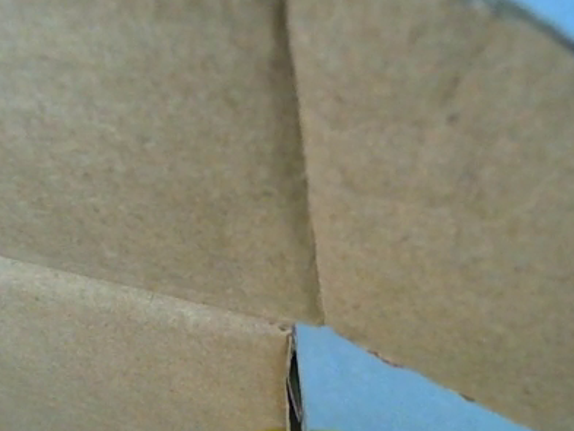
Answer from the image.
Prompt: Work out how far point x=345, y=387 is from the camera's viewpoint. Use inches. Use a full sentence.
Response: The camera is separated from point x=345, y=387 by 13.1 inches.

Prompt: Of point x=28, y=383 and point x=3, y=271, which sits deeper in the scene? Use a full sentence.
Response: For point x=28, y=383 versus point x=3, y=271, the deeper object is point x=28, y=383.

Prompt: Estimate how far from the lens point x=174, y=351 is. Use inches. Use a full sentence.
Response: The distance from the camera to point x=174, y=351 is 3.9 inches.

